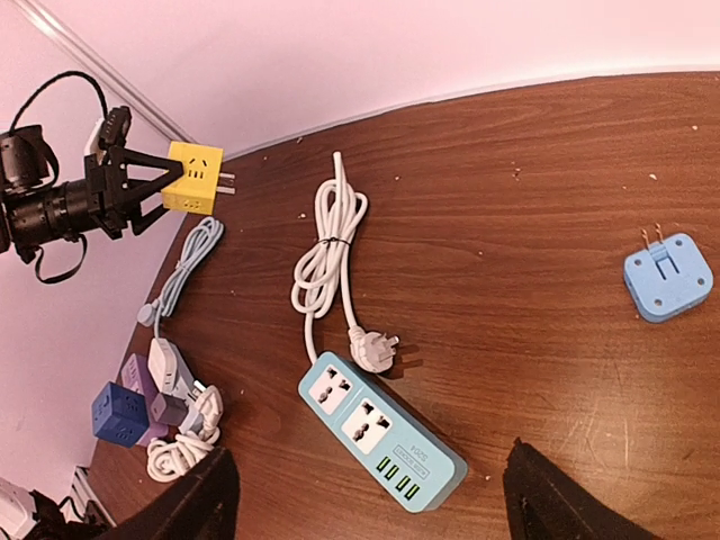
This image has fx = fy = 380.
Q1. Does the end effector need a leftward or rightward shift to align with the blue plug @ 666,278?
A1. right

Q2. How much does the wrist need to advance for the fingertips to be even with the blue plug @ 666,278 in centimeters? Roughly is fine.
A2. 14 cm

